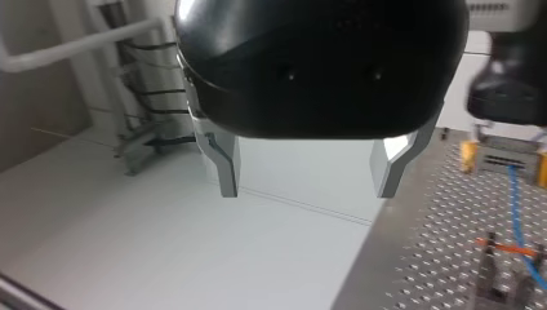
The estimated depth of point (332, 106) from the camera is 3.4 inches.
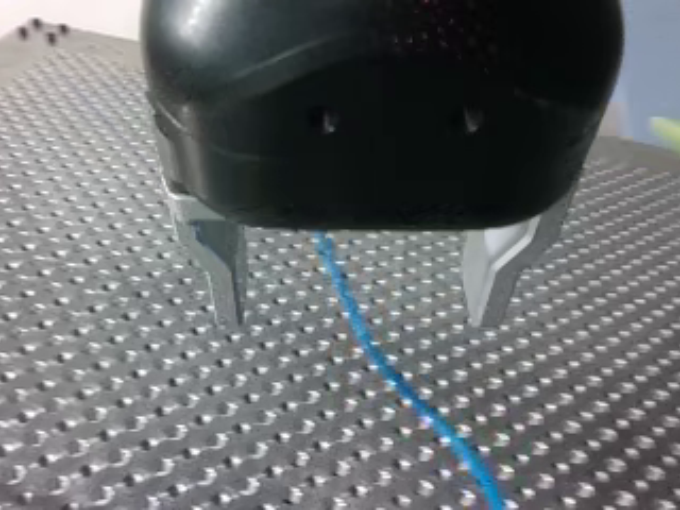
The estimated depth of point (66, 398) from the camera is 12.3 inches.
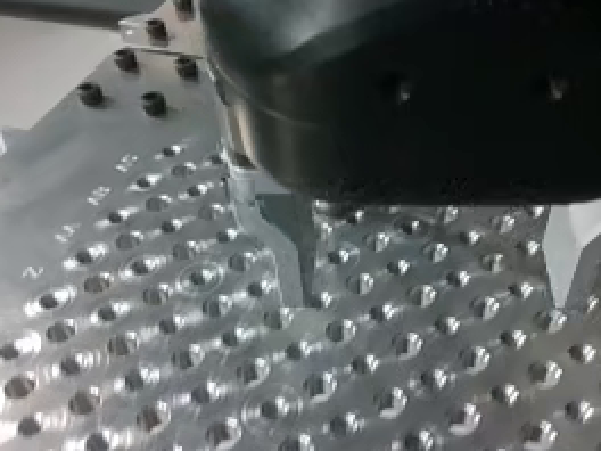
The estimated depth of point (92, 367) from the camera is 8.0 inches.
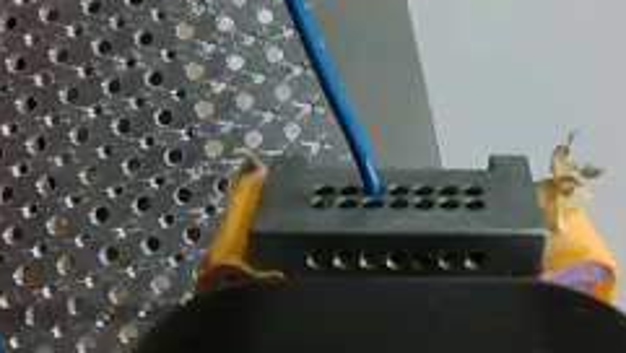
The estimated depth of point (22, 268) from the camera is 15.5 inches.
